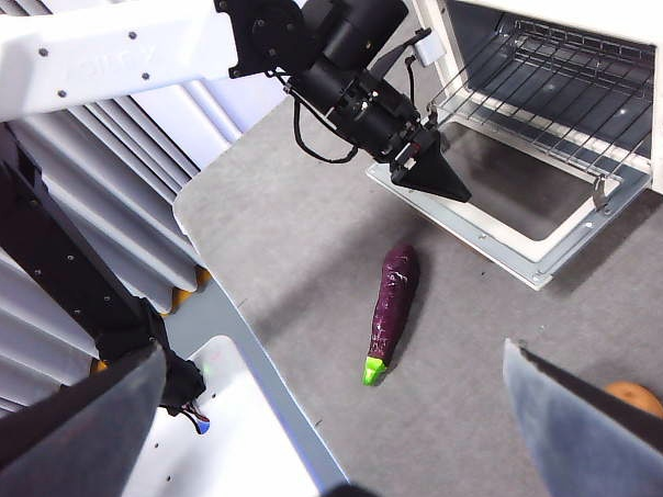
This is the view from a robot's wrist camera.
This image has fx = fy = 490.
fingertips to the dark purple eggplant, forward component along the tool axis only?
About 37.9 cm
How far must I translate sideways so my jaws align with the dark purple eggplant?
Right: 5.9 cm
